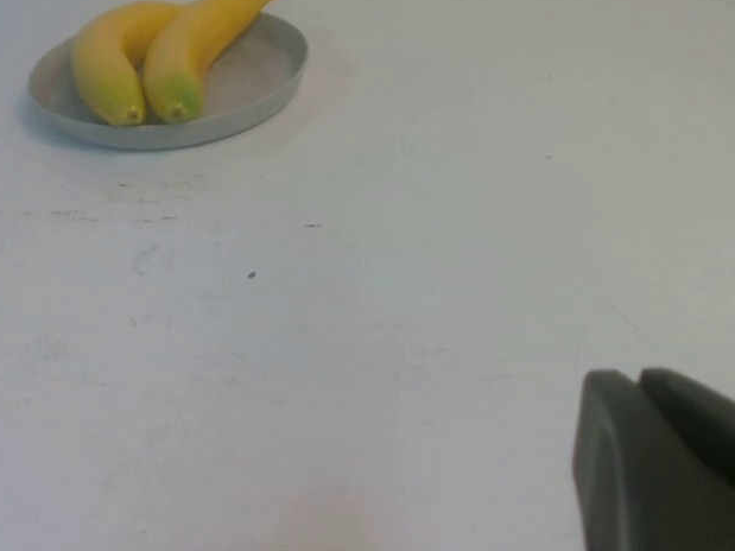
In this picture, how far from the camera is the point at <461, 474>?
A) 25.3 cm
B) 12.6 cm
A
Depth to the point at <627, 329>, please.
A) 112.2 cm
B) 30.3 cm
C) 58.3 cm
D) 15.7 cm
B
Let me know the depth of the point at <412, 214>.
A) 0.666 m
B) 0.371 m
B
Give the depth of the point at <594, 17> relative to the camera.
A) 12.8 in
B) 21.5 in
B
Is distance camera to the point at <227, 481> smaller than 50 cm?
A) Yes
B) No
A
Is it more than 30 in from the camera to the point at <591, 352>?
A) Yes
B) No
B
